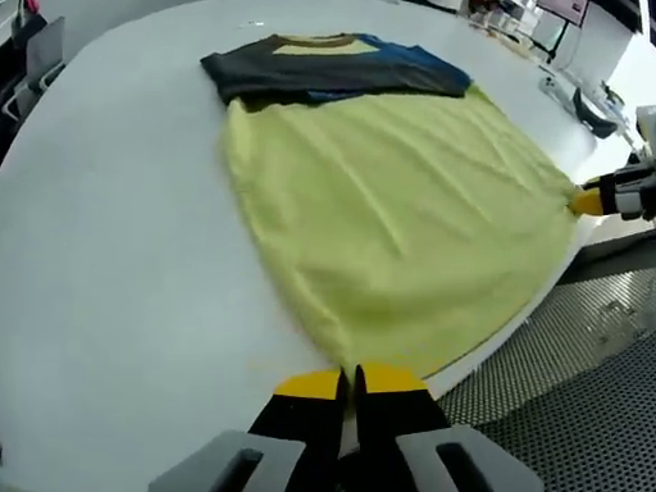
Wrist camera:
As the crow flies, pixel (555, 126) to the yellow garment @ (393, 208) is 46.5 cm.
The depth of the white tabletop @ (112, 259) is 13.3 cm.
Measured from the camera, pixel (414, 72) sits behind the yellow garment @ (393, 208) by 11.2 cm.
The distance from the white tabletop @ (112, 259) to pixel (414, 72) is 37.2 cm.
